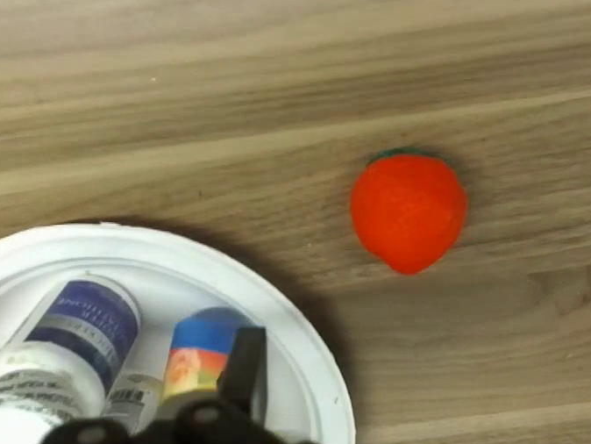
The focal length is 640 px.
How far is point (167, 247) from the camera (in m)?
0.268
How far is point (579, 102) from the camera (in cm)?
25.8
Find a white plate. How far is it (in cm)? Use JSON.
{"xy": [181, 277], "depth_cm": 27.9}
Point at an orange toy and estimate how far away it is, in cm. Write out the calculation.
Position in the image: (408, 191)
Edges: (374, 253), (442, 160)
Size in pixels = √((442 - 374)² + (253 - 160)²) = 115 px
Physical size ≈ 4.4 cm
Depth = focal length · physical size / size in pixels = 640 · 4.4 / 115 = 24.5 cm
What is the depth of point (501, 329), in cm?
30.5
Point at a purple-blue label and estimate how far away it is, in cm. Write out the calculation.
Position in the image: (89, 323)
Edges: (52, 304), (128, 351)
Size in pixels = √((128 - 52)² + (351 - 304)²) = 89 px
Physical size ≈ 3.7 cm
Depth = focal length · physical size / size in pixels = 640 · 3.7 / 89 = 26.6 cm
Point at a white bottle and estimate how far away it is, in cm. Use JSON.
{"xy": [53, 371], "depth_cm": 23.7}
